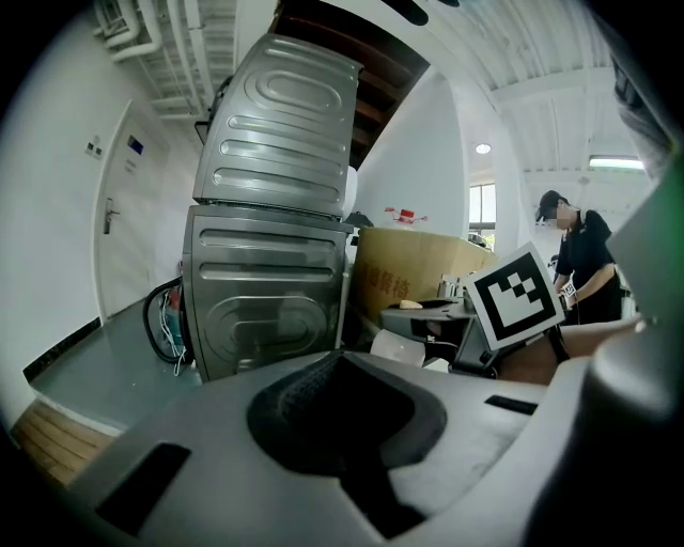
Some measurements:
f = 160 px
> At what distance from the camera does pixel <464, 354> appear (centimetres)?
The range from the camera to pixel <464, 354> is 11.4 centimetres.
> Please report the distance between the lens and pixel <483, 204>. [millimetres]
In camera coordinates, pixel <483, 204> has a depth of 3999 millimetres.
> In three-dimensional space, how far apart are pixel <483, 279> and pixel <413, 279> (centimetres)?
The direct distance between pixel <483, 279> and pixel <413, 279> works out to 47.9 centimetres.
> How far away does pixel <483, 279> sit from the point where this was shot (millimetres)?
The distance from the camera to pixel <483, 279> is 103 millimetres.
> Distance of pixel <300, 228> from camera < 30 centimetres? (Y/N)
N
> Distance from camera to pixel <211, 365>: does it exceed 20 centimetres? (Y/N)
Y
